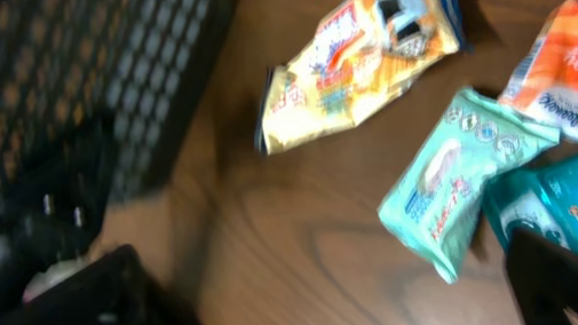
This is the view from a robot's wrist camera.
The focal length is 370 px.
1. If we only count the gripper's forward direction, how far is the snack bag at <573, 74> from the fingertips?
about 5.4 inches
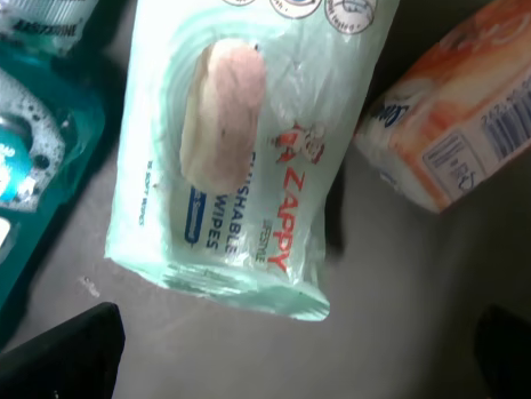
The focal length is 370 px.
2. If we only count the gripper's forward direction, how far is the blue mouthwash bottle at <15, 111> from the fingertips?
about 1.0 inches
